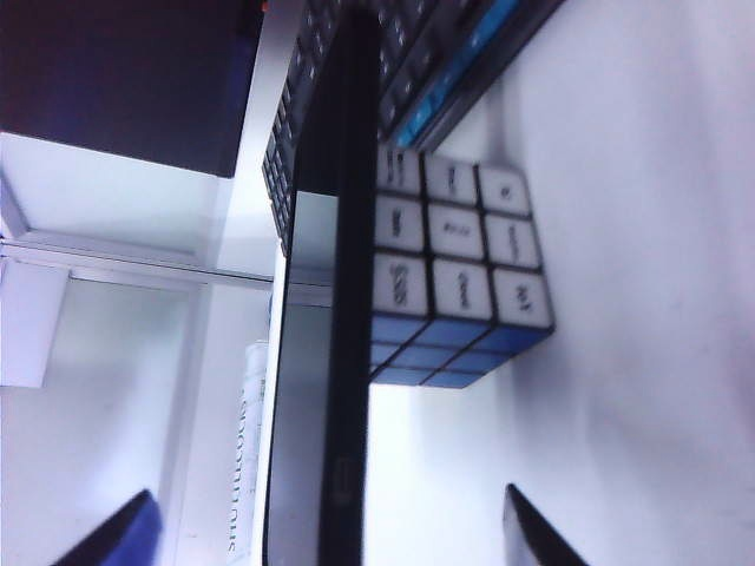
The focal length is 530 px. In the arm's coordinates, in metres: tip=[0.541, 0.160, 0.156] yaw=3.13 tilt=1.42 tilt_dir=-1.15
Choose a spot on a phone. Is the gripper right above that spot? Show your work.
Phone: at (340, 296)
Spot straight below the gripper: (662, 521)
Error right in the image ≈ 0.004 m
Error up in the image ≈ 0.038 m
Image right, in the arm's axes = (cos(yaw), sin(yaw)) = (cos(3.13), sin(3.13)) = (-1.000, 0.012)
Image up, in the arm's axes = (-sin(yaw), cos(yaw)) = (-0.012, -1.000)
Move = error right × image right + error up × image up = 0.004 × (-1.000, 0.012) + 0.038 × (-0.012, -1.000) = (-0.004, -0.038) m
Target = tip + move = (0.541, 0.160) + (-0.004, -0.038) = (0.537, 0.122) m
Length of the move = √((-0.004)² + (-0.038)²) = 0.038 m
Lined up (within 0.02 m)? 0.038 ≥ 0.02, so no
